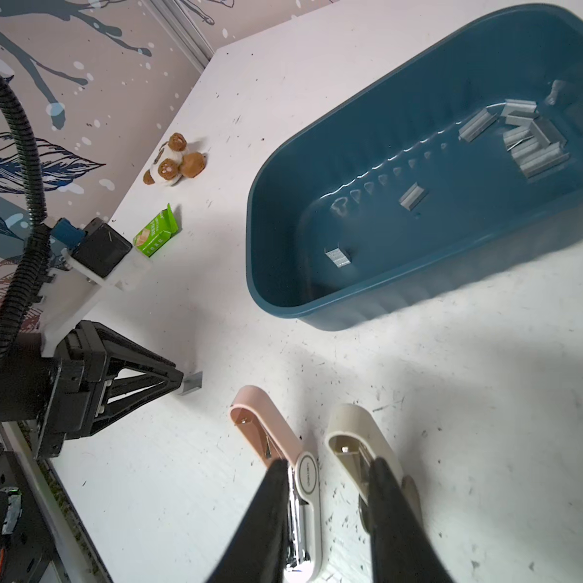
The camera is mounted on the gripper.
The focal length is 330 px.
If I put my fingers on the right side of the cream stapler near column 354, row 436, from the camera's view, are they between the cream stapler near column 354, row 436 and the pink stapler near column 266, row 429? no
If someone pokes the left side of the pink stapler near column 266, row 429 from the camera's perspective, does it slide closer or farther with respect to the cream stapler near column 354, row 436? closer
